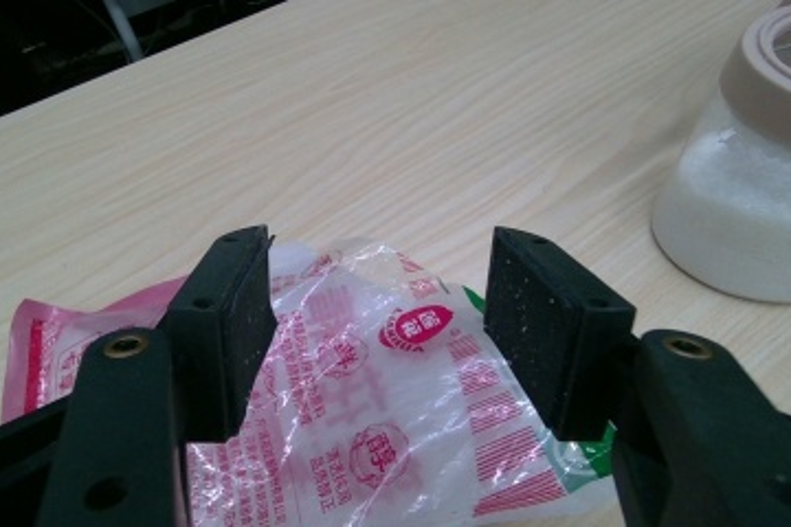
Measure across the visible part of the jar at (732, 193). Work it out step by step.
Physical size ≈ 9.9 cm
Edge pixels: (732, 51), (732, 295)
Size in pixels = 295 - 51 = 244 px
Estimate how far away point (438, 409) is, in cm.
15.4
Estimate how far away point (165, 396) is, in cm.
6.2
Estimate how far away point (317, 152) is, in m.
0.31
